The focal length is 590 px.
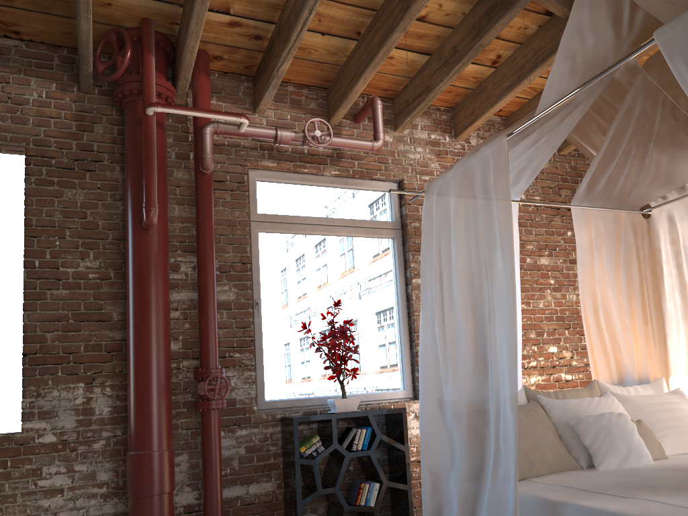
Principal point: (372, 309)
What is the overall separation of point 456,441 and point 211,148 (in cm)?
242

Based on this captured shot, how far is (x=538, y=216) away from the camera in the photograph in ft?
17.8

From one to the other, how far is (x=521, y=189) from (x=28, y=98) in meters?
3.18

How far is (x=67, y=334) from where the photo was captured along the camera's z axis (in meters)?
3.69

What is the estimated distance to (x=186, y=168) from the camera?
415 cm

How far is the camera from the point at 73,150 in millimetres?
3870

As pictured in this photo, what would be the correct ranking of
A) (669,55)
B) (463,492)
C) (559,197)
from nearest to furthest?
(669,55)
(463,492)
(559,197)

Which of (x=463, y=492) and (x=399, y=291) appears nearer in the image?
(x=463, y=492)

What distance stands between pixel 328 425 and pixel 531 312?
2.20 metres

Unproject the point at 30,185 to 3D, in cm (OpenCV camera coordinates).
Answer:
(-216, -78, 373)

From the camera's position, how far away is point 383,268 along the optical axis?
4.80 meters

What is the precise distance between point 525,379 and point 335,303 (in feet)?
6.19

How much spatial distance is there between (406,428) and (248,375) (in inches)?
46.4

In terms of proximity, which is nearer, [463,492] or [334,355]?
[463,492]

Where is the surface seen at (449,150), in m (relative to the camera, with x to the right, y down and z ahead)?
(0.65, -1.37, 5.13)

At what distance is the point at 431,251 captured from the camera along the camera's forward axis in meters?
3.24

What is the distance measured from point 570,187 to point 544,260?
2.73ft

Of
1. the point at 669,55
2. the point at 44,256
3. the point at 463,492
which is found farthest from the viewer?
the point at 44,256

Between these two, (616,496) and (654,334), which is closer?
(616,496)

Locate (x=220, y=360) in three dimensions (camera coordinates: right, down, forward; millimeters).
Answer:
(-1051, 351, 4063)

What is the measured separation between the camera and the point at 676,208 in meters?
3.95

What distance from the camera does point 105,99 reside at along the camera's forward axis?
4.00 meters

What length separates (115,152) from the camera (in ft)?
13.0
